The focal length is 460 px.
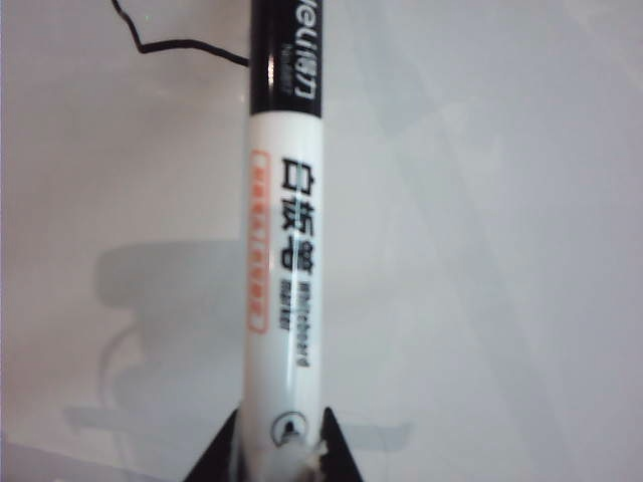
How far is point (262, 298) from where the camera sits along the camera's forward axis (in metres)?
0.087

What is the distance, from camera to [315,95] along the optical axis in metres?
0.096

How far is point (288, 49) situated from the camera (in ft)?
0.309

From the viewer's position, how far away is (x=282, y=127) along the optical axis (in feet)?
0.301

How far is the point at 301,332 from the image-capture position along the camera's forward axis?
0.288 ft

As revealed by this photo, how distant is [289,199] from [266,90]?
23mm

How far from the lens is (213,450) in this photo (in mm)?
81

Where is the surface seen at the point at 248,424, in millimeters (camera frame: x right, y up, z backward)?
(-14, -34, -83)

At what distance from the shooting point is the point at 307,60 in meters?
0.096

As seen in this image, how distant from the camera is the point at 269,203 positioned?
8.9 centimetres

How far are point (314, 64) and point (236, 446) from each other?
0.077 m

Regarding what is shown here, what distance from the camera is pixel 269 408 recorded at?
0.083m

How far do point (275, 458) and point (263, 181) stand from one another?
51 millimetres

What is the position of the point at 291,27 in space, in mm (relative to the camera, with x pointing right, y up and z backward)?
(-7, 44, -94)

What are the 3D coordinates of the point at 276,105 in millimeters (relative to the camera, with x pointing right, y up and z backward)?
(-10, 27, -92)
